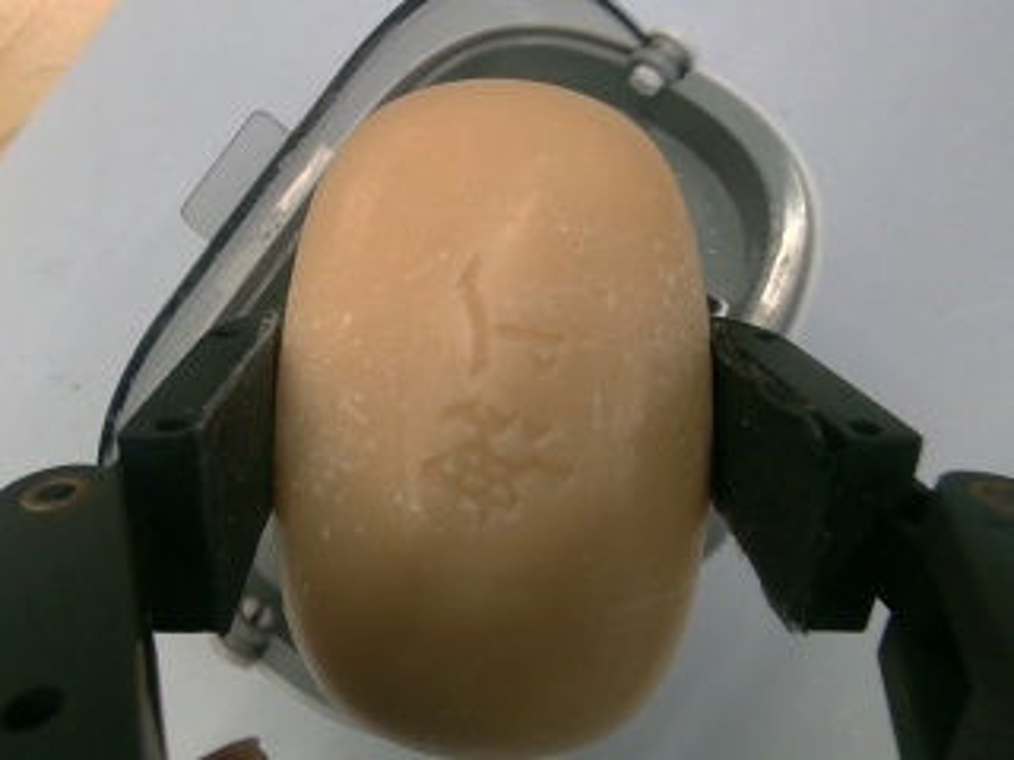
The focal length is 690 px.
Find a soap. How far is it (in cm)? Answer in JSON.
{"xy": [492, 387], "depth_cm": 7.5}
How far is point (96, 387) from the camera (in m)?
0.17
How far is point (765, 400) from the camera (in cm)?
8.2
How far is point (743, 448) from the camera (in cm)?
8.7
